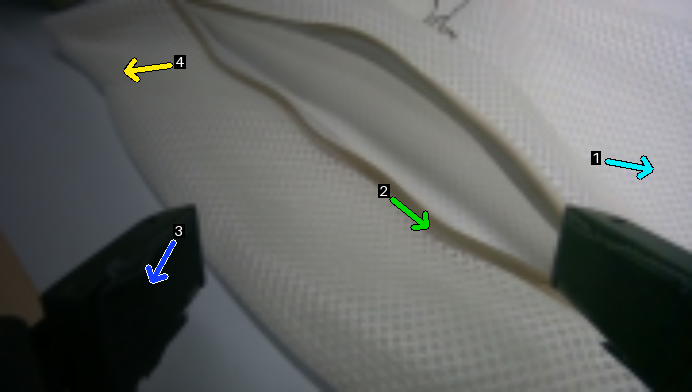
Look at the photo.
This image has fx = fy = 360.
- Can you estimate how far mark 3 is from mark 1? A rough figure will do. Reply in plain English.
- 21 centimeters
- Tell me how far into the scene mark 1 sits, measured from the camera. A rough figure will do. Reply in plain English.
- Maybe 17 centimeters.
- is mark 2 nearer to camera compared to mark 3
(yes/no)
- no
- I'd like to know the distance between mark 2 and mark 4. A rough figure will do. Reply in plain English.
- approx 21 centimeters
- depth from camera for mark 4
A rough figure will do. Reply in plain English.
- About 22 centimeters.
